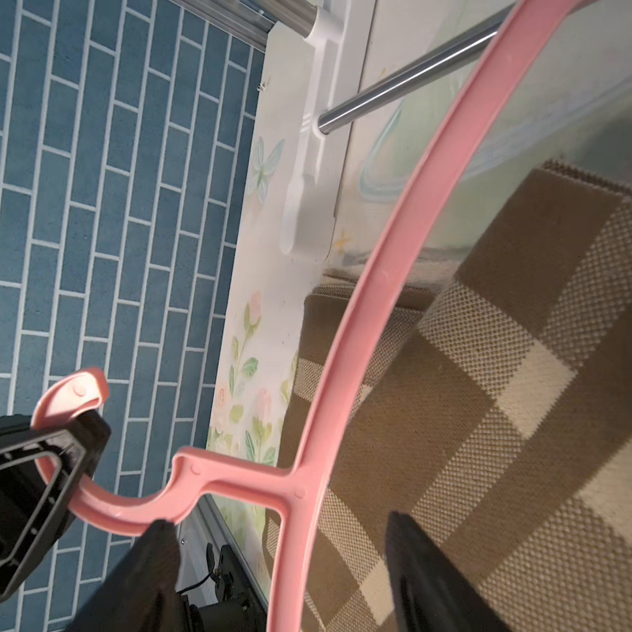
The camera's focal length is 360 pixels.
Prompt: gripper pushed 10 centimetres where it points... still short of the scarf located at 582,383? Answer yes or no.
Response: no

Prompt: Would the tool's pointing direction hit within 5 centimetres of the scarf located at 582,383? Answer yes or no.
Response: no

